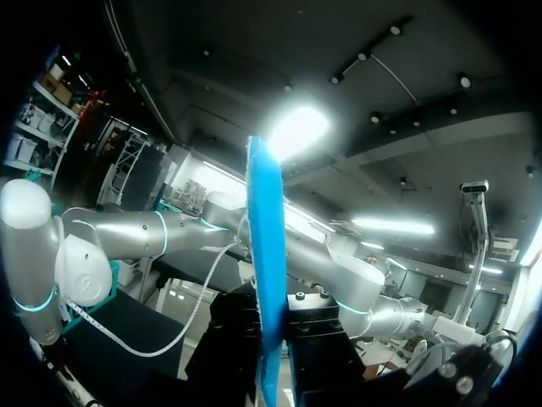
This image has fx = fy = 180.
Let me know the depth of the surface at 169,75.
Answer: From the lens, the surface at 169,75 is about 2.307m away.
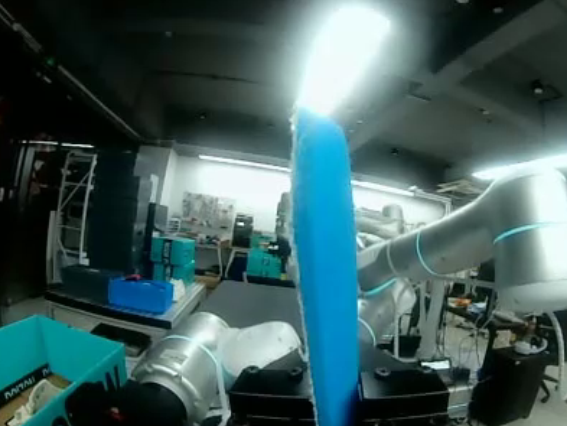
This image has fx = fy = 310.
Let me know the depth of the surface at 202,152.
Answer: From the lens, the surface at 202,152 is about 5.092m away.
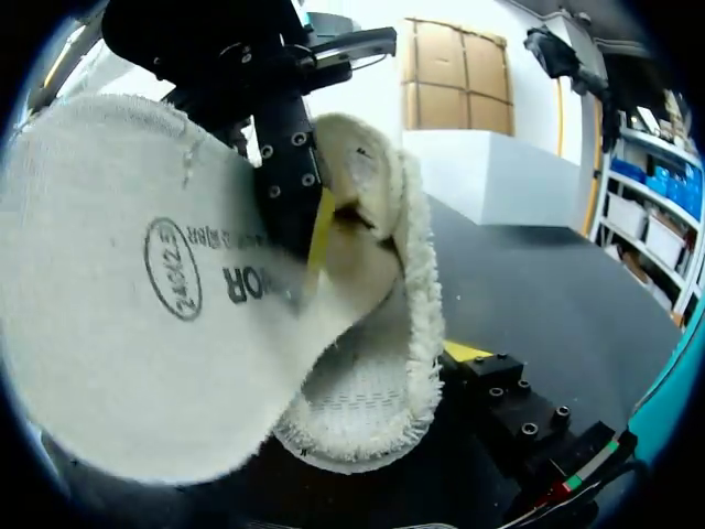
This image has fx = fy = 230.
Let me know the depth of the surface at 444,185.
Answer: From the lens, the surface at 444,185 is about 0.403m away.
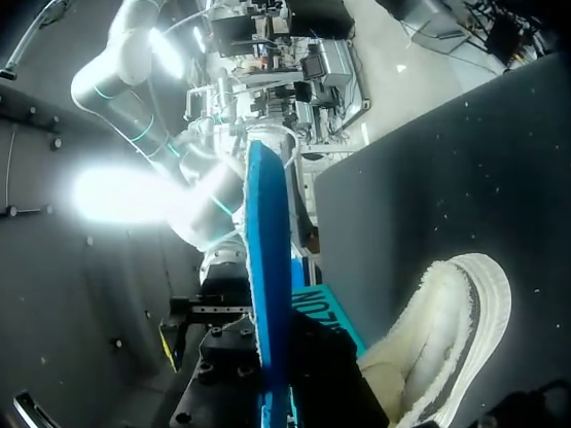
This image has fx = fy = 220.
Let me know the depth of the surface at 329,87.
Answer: From the lens, the surface at 329,87 is about 1.745m away.
